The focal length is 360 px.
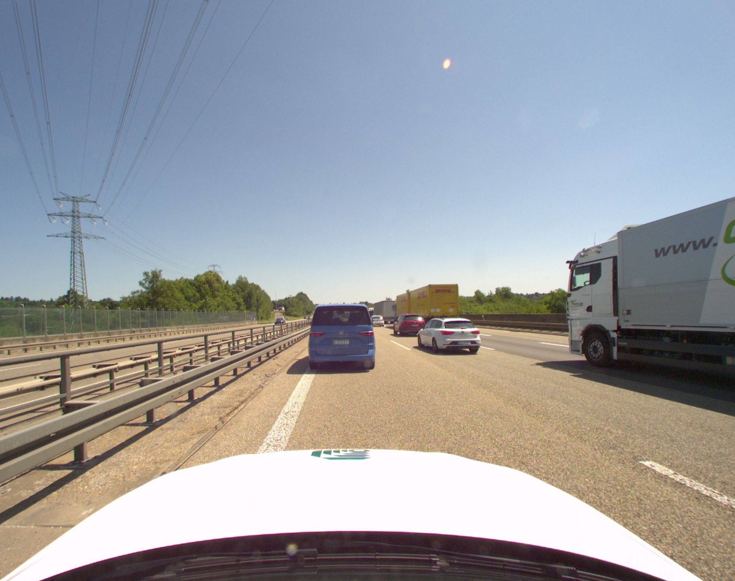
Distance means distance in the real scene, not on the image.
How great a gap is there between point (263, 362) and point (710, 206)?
11.2 m

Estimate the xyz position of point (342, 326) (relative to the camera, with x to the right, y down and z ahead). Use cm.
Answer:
(-71, 99, 964)

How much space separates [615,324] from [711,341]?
72.9 inches

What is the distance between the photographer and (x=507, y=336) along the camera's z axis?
82.3ft

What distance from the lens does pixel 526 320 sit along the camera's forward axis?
3332 centimetres

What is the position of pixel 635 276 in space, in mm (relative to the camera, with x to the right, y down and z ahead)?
(6555, -308, 9582)

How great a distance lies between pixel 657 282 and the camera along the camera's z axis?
8.99 meters

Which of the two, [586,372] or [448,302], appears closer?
[586,372]

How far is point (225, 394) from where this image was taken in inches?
252

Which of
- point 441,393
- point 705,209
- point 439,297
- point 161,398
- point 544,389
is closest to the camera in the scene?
point 161,398

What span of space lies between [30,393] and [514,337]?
78.0ft

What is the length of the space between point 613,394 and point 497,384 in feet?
6.48

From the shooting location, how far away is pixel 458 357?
513 inches

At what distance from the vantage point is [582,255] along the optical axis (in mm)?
11448

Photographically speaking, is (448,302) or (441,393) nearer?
(441,393)

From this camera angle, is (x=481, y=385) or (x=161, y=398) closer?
(x=161, y=398)

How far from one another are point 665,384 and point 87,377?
11892 millimetres

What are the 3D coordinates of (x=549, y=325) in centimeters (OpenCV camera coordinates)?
(1324, 260, 2784)

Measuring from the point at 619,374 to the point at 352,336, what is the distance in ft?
21.9

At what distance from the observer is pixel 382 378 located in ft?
28.4

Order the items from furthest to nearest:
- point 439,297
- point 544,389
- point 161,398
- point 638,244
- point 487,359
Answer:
point 439,297 > point 487,359 > point 638,244 > point 544,389 > point 161,398

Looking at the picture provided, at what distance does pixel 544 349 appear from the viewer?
15657 millimetres

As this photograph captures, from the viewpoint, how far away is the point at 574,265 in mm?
12026
